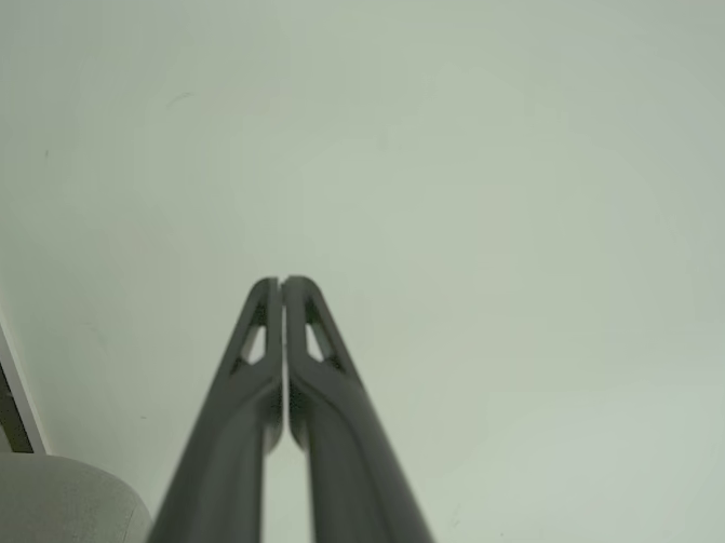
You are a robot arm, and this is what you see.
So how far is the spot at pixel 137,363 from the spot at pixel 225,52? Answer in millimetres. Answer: 495 mm
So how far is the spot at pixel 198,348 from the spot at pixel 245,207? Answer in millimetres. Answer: 253 mm
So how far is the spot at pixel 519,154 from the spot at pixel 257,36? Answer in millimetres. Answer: 344 mm
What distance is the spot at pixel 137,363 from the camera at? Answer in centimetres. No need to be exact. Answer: 79 cm
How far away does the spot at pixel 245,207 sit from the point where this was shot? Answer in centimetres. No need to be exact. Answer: 67 cm
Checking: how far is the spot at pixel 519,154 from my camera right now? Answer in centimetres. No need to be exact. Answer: 67 cm
